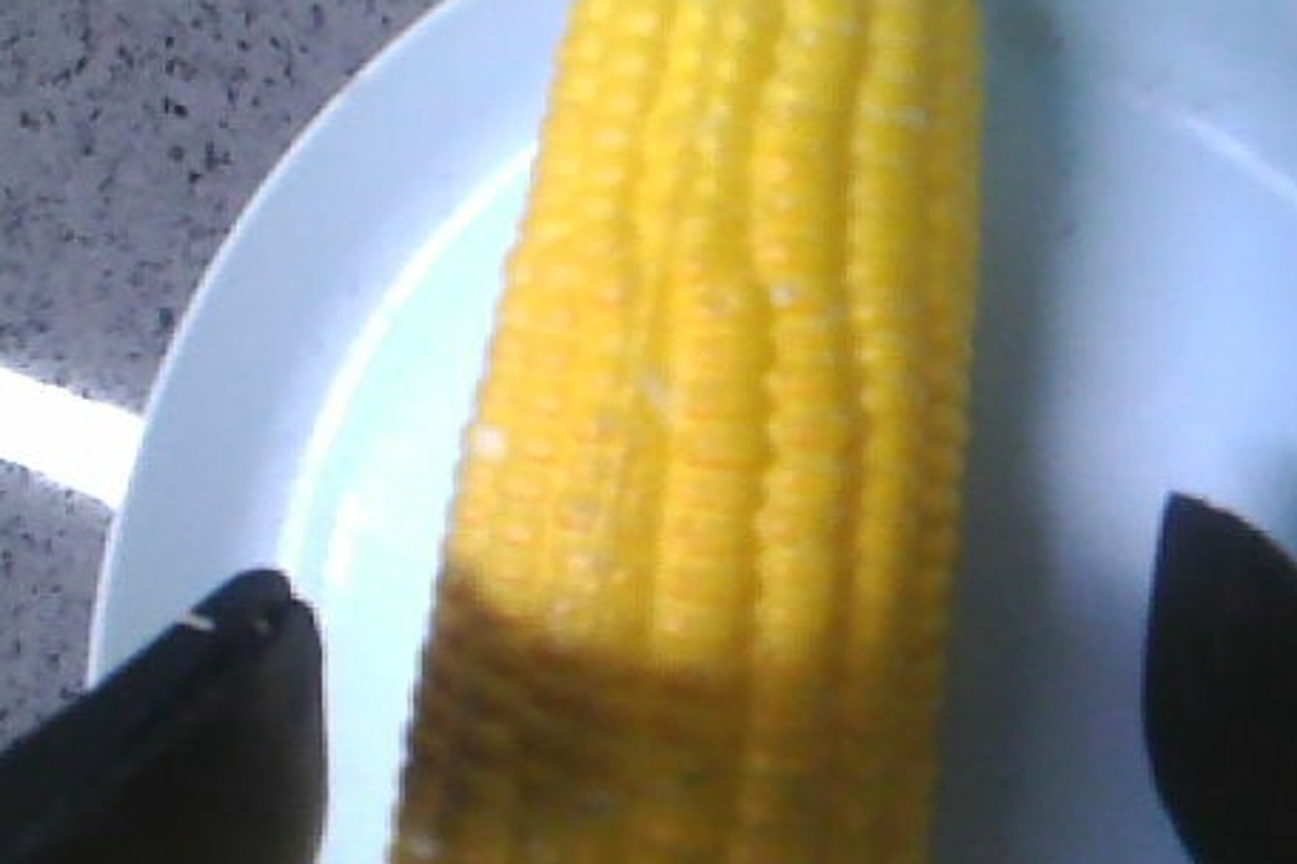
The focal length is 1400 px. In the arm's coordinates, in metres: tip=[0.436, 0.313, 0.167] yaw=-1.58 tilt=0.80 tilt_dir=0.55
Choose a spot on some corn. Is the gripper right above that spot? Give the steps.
Corn: at (671, 774)
Where the gripper would land: (751, 663)
Gap right in the image ≈ -0.005 m
Gap up in the image ≈ -0.008 m
Image right, in the arm's axes = (cos(yaw), sin(yaw)) = (cos(-1.58), sin(-1.58)) = (-0.009, -1.000)
Image up, in the arm's axes = (-sin(yaw), cos(yaw)) = (1.000, -0.009)
Move = gap right × image right + gap up × image up = -0.005 × (-0.009, -1.000) + (-0.008) × (1.000, -0.009) = (-0.008, 0.005) m
New position = tip + move = (0.436, 0.313) + (-0.008, 0.005) = (0.428, 0.318) m
Length of the move = √((-0.008)² + 0.005²) = 0.009 m
Lined up (within 0.02 m)? 0.009 < 0.02, so yes
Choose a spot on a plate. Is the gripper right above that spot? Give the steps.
Plate: at (1289, 289)
Where the gripper would land: (751, 663)
Gap right in the image ≈ 0.041 m
Gap up in the image ≈ 0.035 m
Image right, in the arm's axes = (cos(yaw), sin(yaw)) = (cos(-1.58), sin(-1.58)) = (-0.009, -1.000)
Image up, in the arm's axes = (-sin(yaw), cos(yaw)) = (1.000, -0.009)
Move = gap right × image right + gap up × image up = 0.041 × (-0.009, -1.000) + 0.035 × (1.000, -0.009) = (0.035, -0.041) m
New position = tip + move = (0.436, 0.313) + (0.035, -0.041) = (0.471, 0.272) m
Length of the move = √(0.035² + (-0.041)²) = 0.054 m
Lined up (within 0.02 m)? 0.054 ≥ 0.02, so no
